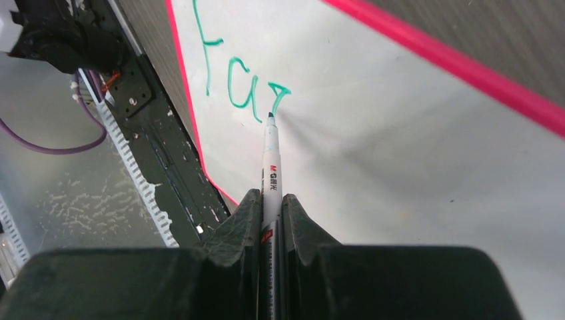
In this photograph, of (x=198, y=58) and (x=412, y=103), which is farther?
(x=198, y=58)

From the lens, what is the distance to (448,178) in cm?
13.1

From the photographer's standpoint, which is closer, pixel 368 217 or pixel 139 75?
pixel 368 217

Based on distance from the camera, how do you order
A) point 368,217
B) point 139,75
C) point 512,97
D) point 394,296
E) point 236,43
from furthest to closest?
point 139,75, point 368,217, point 236,43, point 512,97, point 394,296

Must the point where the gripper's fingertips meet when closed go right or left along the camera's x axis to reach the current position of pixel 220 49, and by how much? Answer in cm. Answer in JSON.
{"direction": "left", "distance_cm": 3.4}

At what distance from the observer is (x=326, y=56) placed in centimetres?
13.1

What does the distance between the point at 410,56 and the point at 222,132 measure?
7.34 inches

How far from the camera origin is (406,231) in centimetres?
17.7

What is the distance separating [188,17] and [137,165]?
34.0cm

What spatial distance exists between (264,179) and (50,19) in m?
0.351

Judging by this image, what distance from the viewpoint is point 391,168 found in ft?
0.496

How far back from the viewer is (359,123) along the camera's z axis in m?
0.146

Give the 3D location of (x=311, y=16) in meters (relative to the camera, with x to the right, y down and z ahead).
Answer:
(0.014, -0.062, 0.121)

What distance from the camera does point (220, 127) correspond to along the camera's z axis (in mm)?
258

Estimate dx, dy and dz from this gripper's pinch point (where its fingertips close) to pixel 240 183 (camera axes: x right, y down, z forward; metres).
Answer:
(-0.039, 0.004, 0.167)

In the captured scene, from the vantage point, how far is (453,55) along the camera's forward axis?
9.7 cm

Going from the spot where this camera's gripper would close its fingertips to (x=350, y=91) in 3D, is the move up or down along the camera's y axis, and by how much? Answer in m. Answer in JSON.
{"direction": "up", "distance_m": 0.052}

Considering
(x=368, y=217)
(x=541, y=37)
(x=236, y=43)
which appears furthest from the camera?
(x=541, y=37)

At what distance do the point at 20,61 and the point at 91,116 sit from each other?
0.210m

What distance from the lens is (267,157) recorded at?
0.487 feet

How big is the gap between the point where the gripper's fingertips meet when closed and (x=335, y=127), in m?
0.052

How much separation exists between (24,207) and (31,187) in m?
0.051

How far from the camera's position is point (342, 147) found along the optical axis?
16.7 cm

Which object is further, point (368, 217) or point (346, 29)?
point (368, 217)

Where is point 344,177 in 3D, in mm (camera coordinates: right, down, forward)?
(41, 8, 184)

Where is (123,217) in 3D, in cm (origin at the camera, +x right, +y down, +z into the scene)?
(-26.0, 8.9, 48.0)

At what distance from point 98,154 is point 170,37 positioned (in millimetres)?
234
